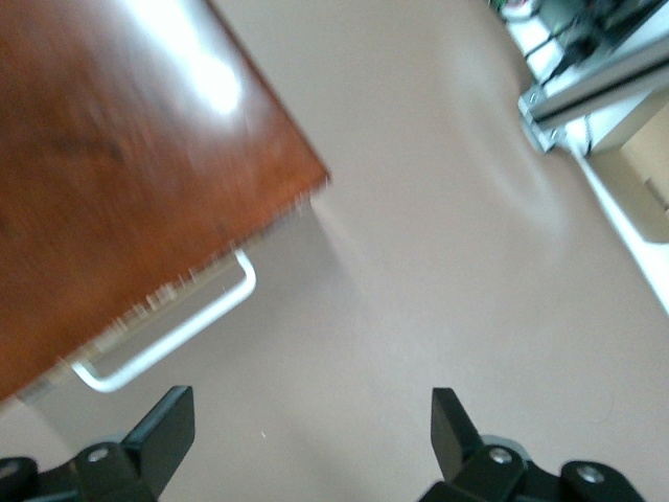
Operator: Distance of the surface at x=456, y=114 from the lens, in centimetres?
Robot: The camera is separated from the surface at x=456, y=114 by 53.6cm.
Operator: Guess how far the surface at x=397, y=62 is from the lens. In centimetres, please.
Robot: The distance from the camera to the surface at x=397, y=62 is 52.2cm.
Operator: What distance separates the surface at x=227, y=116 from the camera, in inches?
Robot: From the viewpoint of this photo, the surface at x=227, y=116 is 11.2in away.
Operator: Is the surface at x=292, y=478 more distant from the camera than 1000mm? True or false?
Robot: false
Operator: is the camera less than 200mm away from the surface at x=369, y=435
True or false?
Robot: false
